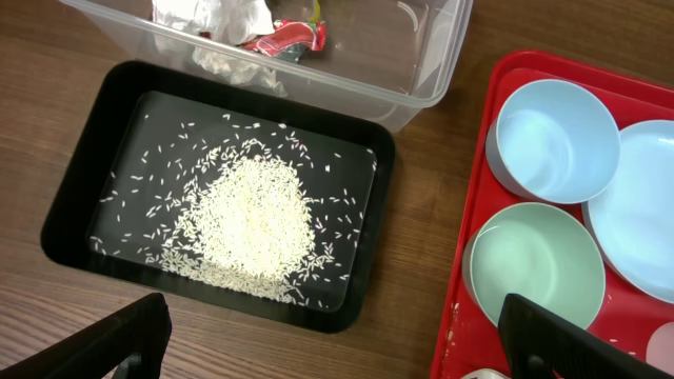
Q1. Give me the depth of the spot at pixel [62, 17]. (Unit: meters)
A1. 0.357m.

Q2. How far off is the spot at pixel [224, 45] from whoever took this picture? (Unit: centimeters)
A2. 26.1cm.

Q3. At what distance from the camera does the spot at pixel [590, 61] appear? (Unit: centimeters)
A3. 38.8cm.

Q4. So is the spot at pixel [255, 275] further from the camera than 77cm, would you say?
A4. No.

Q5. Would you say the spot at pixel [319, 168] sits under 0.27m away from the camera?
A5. No.

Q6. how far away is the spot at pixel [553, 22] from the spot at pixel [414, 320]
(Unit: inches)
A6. 14.7in.

